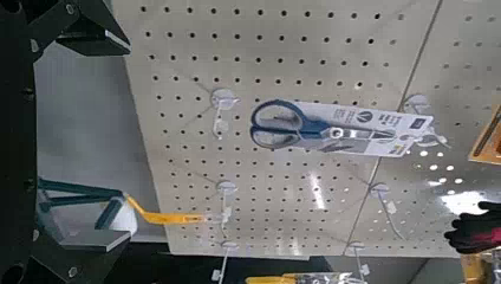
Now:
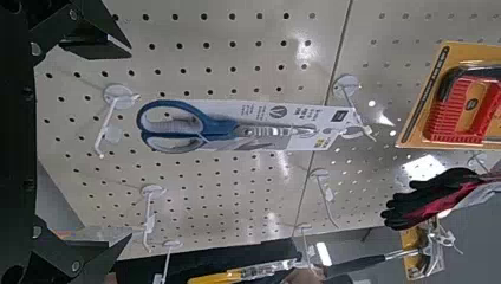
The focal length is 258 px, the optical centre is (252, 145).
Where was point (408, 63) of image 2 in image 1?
[478, 86]
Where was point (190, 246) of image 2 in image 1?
[245, 251]
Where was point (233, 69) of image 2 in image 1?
[319, 82]
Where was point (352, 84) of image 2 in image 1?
[422, 103]
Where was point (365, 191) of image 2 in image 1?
[424, 214]
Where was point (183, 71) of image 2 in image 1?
[278, 81]
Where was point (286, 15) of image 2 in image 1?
[371, 41]
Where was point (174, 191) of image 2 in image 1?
[244, 190]
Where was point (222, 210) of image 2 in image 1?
[283, 215]
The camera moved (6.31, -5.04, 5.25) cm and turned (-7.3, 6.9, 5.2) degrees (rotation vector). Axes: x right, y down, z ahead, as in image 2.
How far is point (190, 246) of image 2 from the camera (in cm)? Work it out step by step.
Same point in image 1: (245, 251)
Lens distortion: small
With the camera's turn undone = (245, 251) rotated by (7.3, -6.9, -5.2) degrees = (223, 217)
Disparity in x = 223 - 190 = 33 px
Pixels from centre = 223 - 252 = -29 px
Depth = (focal length * move right - pixels from centre * move ahead) / disparity = (258 * 6.31 - (-29) * 5.25) / 33 = (1627.98 - (-152.25)) / 33 = 1780.23 / 33 = 53.9 cm
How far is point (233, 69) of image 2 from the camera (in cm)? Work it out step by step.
Same point in image 1: (319, 82)
Lens distortion: small
With the camera's turn undone = (319, 82) rotated by (7.3, -6.9, -5.2) degrees = (281, 43)
Disparity in x = 281 - 233 = 48 px
Pixels from centre = 281 - 252 = 29 px
Depth = (focal length * move right - pixels from centre * move ahead) / disparity = (258 * 6.31 - 29 * 5.25) / 48 = (1627.98 - 152.25) / 48 = 1475.73 / 48 = 30.7 cm
